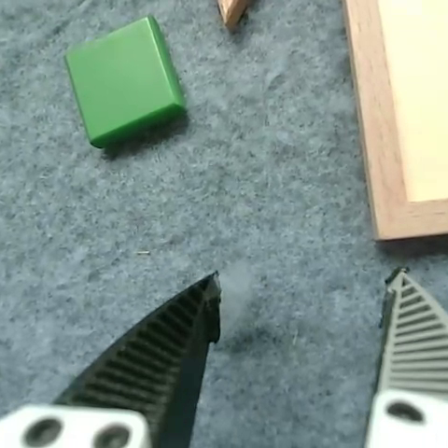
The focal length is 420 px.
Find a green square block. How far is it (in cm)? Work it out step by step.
Position in the image: (123, 74)
Edges: (77, 100), (172, 64)
Span in pixels = √((172 − 77)² + (100 − 64)²) = 102 px
Real span ≈ 3.5 cm
Distance from the camera = focal length × real span ÷ span in pixels = 420 × 3.5 ÷ 102 = 14.4 cm
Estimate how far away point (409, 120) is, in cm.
13.0
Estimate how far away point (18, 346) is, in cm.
15.3
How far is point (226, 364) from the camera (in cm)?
13.7
